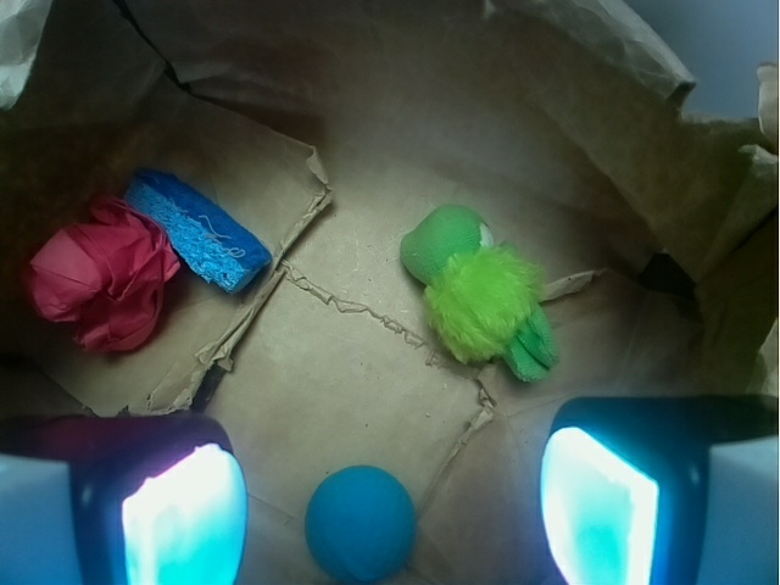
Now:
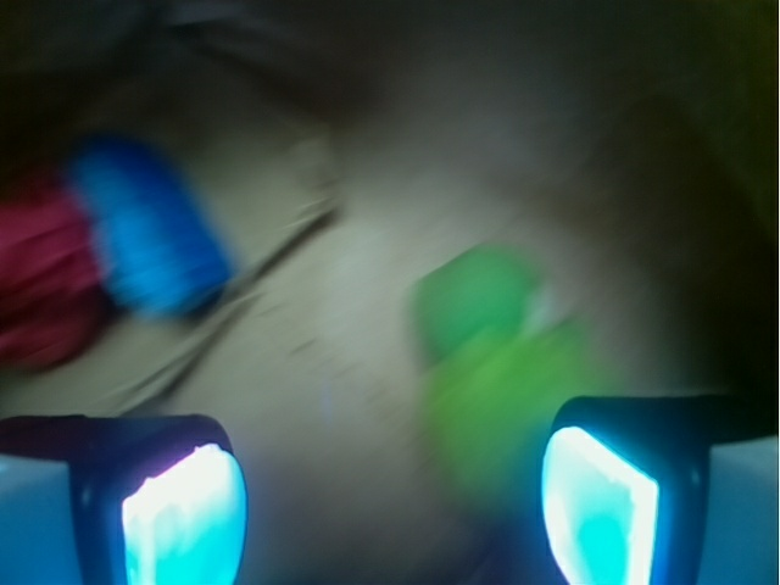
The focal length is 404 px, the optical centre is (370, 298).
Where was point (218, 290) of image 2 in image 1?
[261, 269]
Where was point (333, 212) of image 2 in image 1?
[333, 203]
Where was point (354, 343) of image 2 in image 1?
[366, 289]
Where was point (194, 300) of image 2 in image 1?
[252, 274]
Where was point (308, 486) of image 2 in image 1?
[354, 394]
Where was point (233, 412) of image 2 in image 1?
[287, 355]
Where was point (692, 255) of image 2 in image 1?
[571, 192]
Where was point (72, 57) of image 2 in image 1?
[113, 110]
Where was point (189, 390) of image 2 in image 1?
[248, 348]
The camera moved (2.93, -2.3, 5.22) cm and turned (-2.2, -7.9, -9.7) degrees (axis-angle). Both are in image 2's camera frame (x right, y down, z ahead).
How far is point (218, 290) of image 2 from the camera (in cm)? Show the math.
Same point in image 1: (261, 269)
Lens distortion: small
Without the rotation = (261, 269) rotated by (2.2, 7.9, 9.7) degrees = (326, 241)
Shift in x = 326 - 218 = 108 px
Pixels from centre = 326 - 370 = -44 px
Depth = (focal length × move right - pixels from centre × move ahead) / shift = (404 × 2.93 - (-44) × 5.22) / 108 = (1183.72 - (-229.68)) / 108 = 1413.4 / 108 = 13.1 cm
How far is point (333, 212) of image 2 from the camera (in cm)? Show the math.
Same point in image 1: (333, 203)
Lens distortion: small
Without the rotation = (333, 203) rotated by (2.2, 7.9, 9.7) degrees = (406, 186)
Shift in x = 406 - 333 = 73 px
Pixels from centre = 406 - 370 = 36 px
Depth = (focal length × move right - pixels from centre × move ahead) / shift = (404 × 2.93 - 36 × 5.22) / 73 = (1183.72 - 187.92) / 73 = 995.8 / 73 = 13.6 cm
